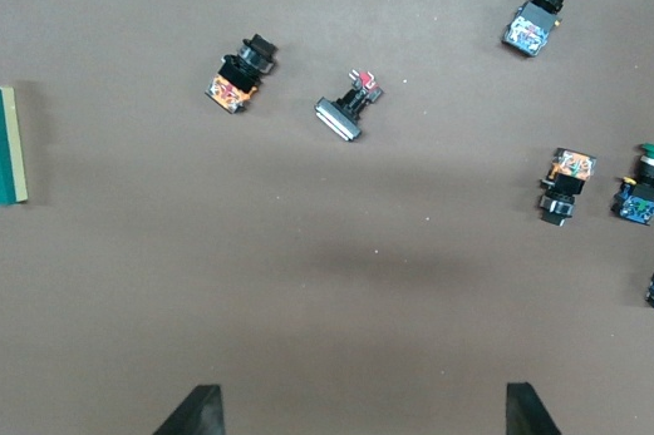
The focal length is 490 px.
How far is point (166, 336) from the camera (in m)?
0.579
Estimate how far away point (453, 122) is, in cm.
49.9
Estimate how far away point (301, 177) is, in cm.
52.0
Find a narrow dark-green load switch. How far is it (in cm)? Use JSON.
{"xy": [5, 159], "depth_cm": 50.3}
